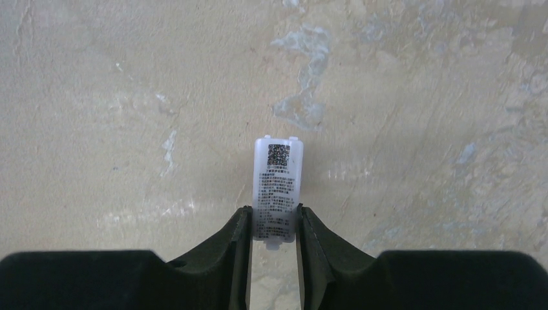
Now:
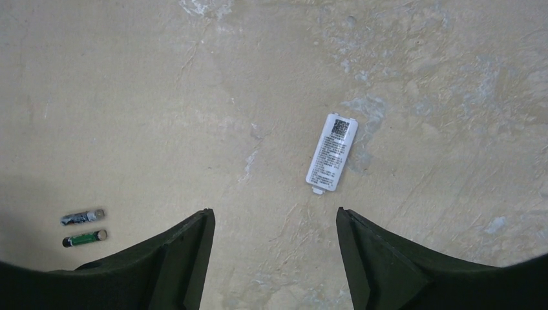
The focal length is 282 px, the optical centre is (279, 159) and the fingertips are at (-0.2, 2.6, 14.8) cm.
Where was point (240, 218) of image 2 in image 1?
[178, 221]
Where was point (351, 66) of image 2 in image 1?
out of view
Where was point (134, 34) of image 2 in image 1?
out of view
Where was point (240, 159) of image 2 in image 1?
[155, 147]
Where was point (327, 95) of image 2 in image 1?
[251, 34]
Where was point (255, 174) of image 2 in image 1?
[181, 162]
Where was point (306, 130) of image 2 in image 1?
[234, 88]
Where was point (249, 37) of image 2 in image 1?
out of view
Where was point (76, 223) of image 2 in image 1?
out of view
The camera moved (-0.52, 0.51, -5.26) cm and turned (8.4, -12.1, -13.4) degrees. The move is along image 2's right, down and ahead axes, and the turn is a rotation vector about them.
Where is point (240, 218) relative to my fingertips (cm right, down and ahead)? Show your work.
Same point in image 1: (178, 221)
Lens distortion: small
Corrected for the turn = (178, 221) rotated by (-8.4, 12.1, 13.4) degrees = (223, 243)
Disparity in y = 243 - 218 = 25 px
Pixels from centre = 243 - 159 = 84 px
Depth = (focal length * move down - pixels from centre * move ahead) / disparity = (282 * 0.51 - 84 * (-5.26)) / 25 = (143.82 - (-441.84)) / 25 = 585.66 / 25 = 23.4 cm
Right of the camera = (x - centre x) * depth / focal length = (240 - 279) * 23.4 / 282 = -3.2 cm
Down from the camera = (y - centre y) * depth / focal length = (218 - 159) * 23.4 / 282 = 4.9 cm
Offset = (right, down, depth) - fingertips = (-3.2, 4.9, 23.4) - (-0.2, 2.6, 14.8) = (-3.0, 2.3, 8.6) cm
Between the fingers? no
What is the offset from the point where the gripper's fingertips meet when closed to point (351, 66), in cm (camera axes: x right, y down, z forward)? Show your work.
Same point in image 1: out of view, so can't triangulate
Depth by eye: about 20.8 cm
Right of the camera = (x - centre x) * depth / focal length = (351 - 279) * 20.8 / 282 = 5.3 cm
Down from the camera = (y - centre y) * depth / focal length = (66 - 159) * 20.8 / 282 = -6.9 cm
Offset = (right, down, depth) - fingertips = (5.3, -6.9, 20.8) - (-0.2, 2.6, 14.8) = (5.5, -9.5, 6.0) cm
Between the fingers? no
